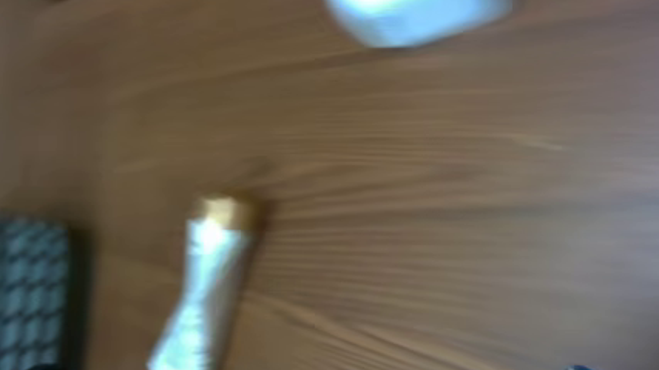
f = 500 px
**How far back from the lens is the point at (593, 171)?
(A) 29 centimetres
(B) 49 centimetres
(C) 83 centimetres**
A

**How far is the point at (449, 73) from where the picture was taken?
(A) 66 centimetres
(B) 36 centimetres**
B

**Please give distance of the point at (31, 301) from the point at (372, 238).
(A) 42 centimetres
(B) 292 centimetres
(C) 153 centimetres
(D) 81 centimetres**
A

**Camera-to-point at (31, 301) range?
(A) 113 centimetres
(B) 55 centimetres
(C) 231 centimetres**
B

